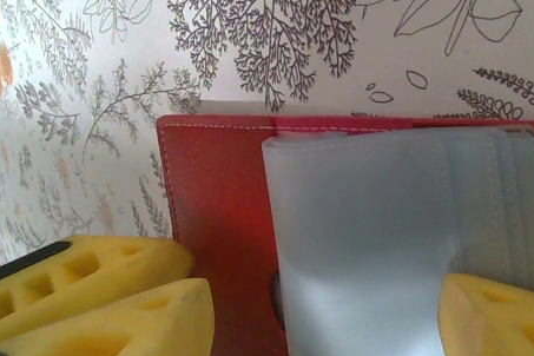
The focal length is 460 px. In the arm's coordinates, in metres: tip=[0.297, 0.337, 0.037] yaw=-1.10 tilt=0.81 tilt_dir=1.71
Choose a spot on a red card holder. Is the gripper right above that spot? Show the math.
Red card holder: pixel (212, 158)
Spot straight below the gripper: (360, 278)
Offset right in the picture ≈ -0.061 m
Offset up in the picture ≈ 0.014 m
Picture right, in the arm's axes = (cos(yaw), sin(yaw)) = (cos(-1.10), sin(-1.10)) = (0.454, -0.891)
Picture up, in the arm's axes = (-sin(yaw), cos(yaw)) = (0.891, 0.454)
Move = offset right × picture right + offset up × picture up = -0.061 × (0.454, -0.891) + 0.014 × (0.891, 0.454) = (-0.015, 0.061) m
Goal = tip + move = (0.297, 0.337) + (-0.015, 0.061) = (0.282, 0.398) m
Distance to move = √((-0.015)² + 0.061²) = 0.063 m
Lined up (within 0.02 m)? 0.063 ≥ 0.02, so no
